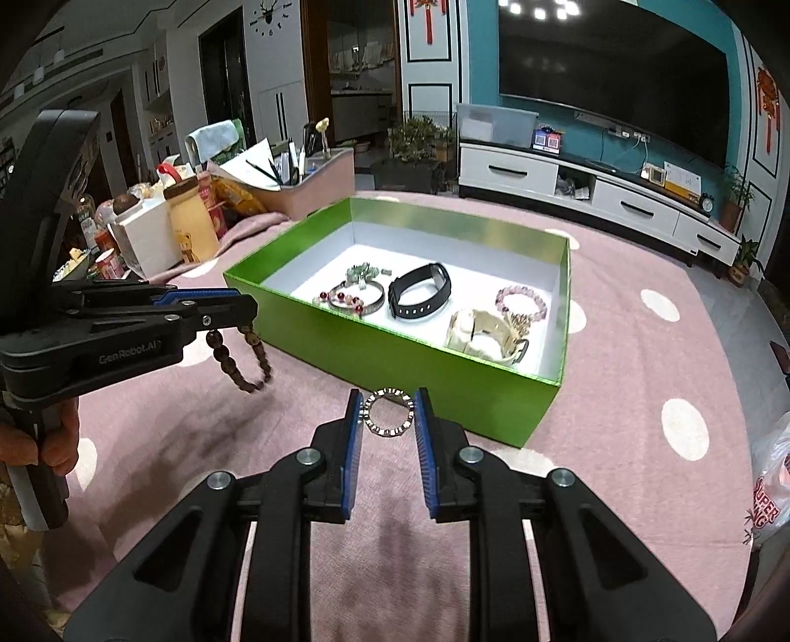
How wide does the hand have to open to take the black watch at (434,272) in inches? Tell me briefly.
=> For the black watch at (434,272), the width is 2.6 inches.
Which of the green box at (497,402) and the black watch at (434,272) is at the front, depth-wise? Use a full sentence.
=> Of the green box at (497,402) and the black watch at (434,272), the lower depth value goes to the green box.
